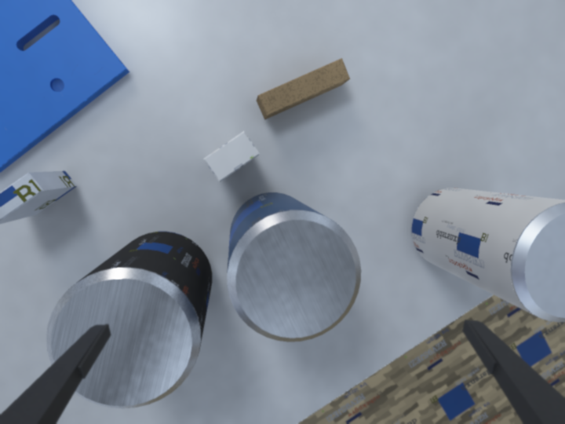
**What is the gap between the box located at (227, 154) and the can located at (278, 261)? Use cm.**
2.4

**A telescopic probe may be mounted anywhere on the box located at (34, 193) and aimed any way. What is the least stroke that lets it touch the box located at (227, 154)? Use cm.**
9.9

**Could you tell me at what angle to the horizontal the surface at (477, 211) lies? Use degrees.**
90

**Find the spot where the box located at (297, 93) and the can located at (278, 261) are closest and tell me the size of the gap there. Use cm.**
5.5

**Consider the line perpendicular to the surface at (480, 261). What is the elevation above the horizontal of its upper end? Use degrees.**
0

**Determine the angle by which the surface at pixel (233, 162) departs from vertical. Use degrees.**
90

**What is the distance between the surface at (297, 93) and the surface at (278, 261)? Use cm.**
13.8

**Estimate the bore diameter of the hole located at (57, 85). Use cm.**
0.9

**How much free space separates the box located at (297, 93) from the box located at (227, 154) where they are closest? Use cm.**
2.3

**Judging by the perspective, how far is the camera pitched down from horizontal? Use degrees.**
80

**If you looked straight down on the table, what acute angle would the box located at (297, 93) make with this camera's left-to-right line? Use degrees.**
24

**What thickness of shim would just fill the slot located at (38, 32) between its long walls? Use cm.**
0.7

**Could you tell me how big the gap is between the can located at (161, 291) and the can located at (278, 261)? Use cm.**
2.0

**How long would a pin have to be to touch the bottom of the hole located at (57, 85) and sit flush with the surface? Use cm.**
0.3

